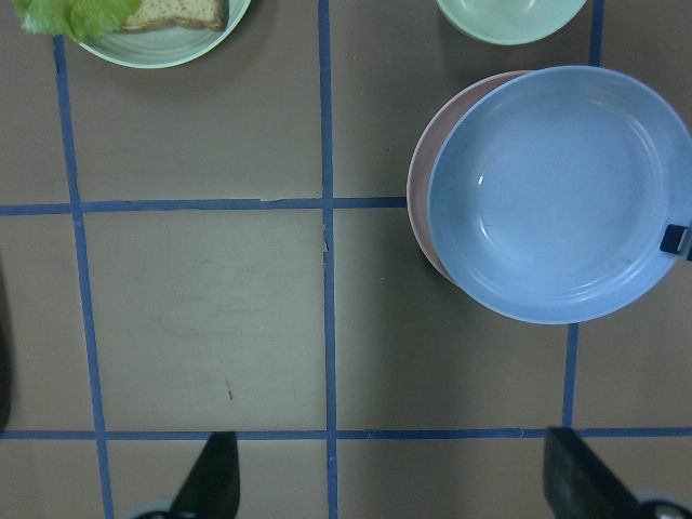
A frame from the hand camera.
In this image, is point x=282, y=420 over 73 cm away from the camera? Write 1 for yes and 0 for no.
0

depth of point x=466, y=274
No need to be exact. Reply in plain English.
Maybe 42 cm.

Please report the distance between the lens and point x=308, y=431. No need to be exact. Reply in plain English.
About 52 cm.

